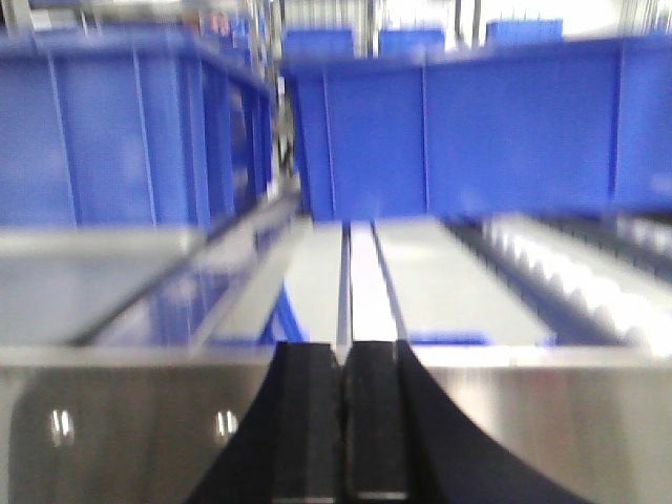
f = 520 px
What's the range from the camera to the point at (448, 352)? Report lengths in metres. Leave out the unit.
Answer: 0.20
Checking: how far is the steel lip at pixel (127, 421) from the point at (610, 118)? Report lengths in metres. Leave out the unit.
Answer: 0.52
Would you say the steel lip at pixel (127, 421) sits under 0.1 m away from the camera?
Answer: no
